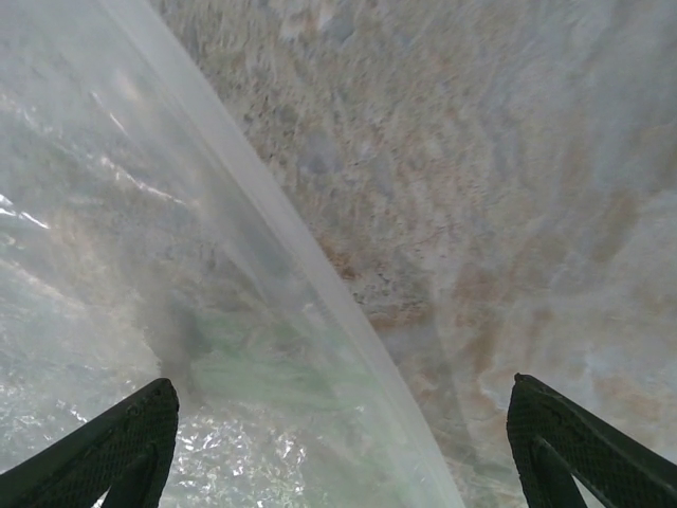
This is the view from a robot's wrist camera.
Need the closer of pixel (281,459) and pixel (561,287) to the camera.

Pixel (561,287)

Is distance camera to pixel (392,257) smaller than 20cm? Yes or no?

Yes

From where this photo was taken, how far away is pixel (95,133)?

7.6cm

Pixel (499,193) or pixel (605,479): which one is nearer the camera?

Pixel (605,479)

